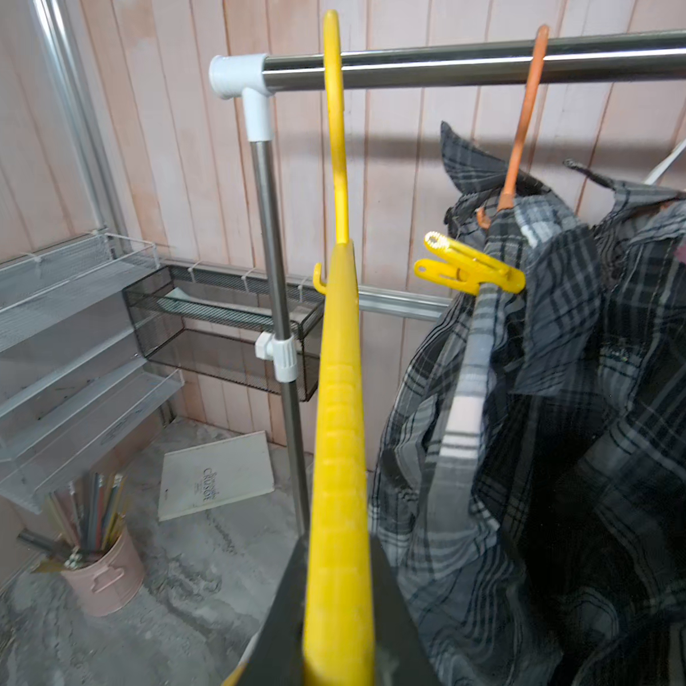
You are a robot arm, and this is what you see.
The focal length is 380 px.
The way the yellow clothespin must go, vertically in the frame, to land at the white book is down.
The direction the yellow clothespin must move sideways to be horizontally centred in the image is left.
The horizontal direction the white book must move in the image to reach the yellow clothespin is right.
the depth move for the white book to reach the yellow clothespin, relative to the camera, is closer
